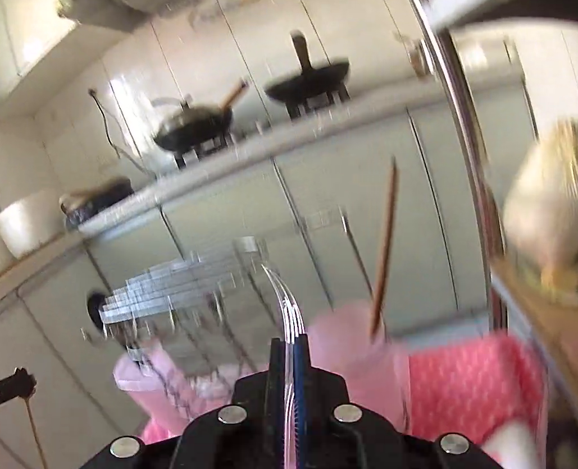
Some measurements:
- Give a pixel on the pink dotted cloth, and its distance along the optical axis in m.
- column 454, row 380, 0.321 m
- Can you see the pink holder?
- Yes.
